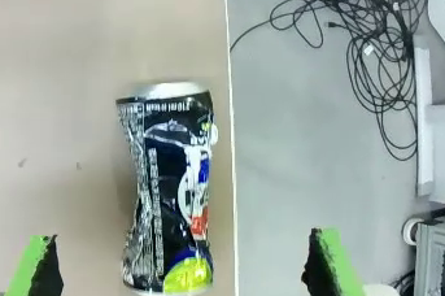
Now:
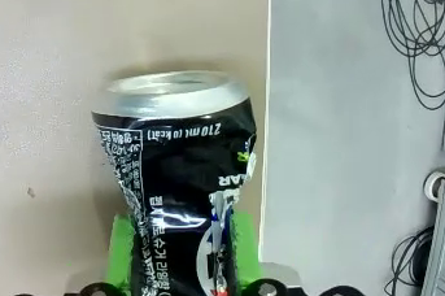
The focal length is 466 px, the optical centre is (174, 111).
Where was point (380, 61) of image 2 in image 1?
[350, 119]
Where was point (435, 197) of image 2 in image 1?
[413, 242]
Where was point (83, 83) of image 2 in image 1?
[107, 95]
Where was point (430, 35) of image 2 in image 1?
[395, 91]
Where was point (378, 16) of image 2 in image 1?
[344, 78]
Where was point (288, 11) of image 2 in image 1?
[262, 78]
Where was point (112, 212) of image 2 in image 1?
[126, 182]
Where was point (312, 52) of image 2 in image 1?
[285, 115]
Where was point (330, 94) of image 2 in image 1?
[305, 152]
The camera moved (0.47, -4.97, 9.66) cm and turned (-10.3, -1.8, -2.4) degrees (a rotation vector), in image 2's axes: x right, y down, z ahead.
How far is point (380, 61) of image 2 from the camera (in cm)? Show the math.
In image 1: (350, 119)
Lens distortion: too large to triangulate
Estimated depth ≈ 113.4 cm
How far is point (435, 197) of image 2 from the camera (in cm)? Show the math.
In image 1: (413, 242)
Lens distortion: too large to triangulate
Estimated depth ≈ 119.4 cm
